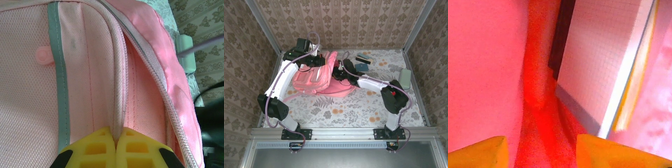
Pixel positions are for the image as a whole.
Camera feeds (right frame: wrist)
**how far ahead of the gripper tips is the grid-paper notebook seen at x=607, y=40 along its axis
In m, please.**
0.106 meters

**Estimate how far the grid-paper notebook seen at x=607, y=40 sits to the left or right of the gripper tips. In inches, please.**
2.3 inches right

